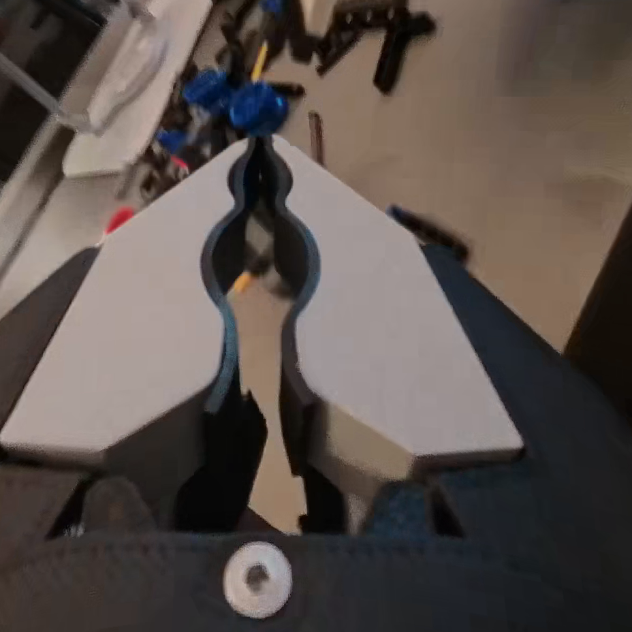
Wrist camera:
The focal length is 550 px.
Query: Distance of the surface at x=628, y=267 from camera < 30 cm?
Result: yes
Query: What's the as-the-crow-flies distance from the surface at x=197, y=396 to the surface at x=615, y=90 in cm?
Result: About 18.7 cm apart.
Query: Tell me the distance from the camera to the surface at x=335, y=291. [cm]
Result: 8.8 cm, roughly.
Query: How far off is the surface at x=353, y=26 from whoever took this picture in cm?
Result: 28.3 cm.
